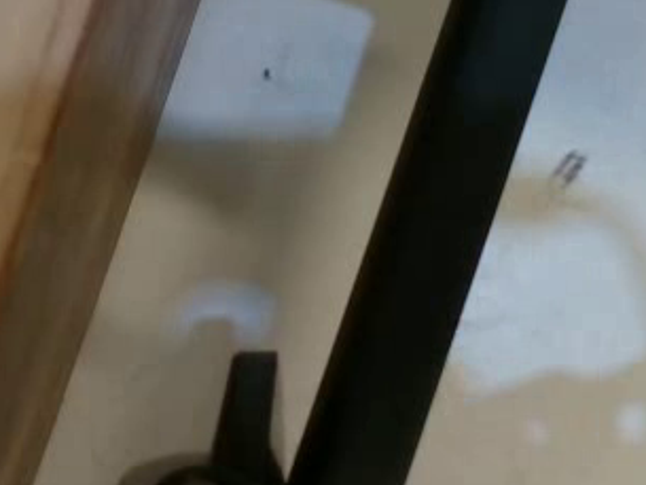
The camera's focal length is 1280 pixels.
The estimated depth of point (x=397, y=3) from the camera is 25 centimetres.
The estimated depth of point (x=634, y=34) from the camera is 26 centimetres.
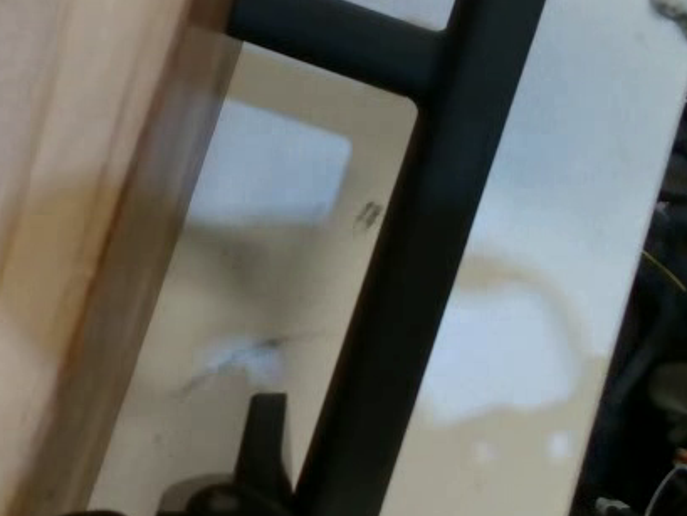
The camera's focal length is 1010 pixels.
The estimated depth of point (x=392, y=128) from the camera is 26 centimetres.
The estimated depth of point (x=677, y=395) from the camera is 62 centimetres.
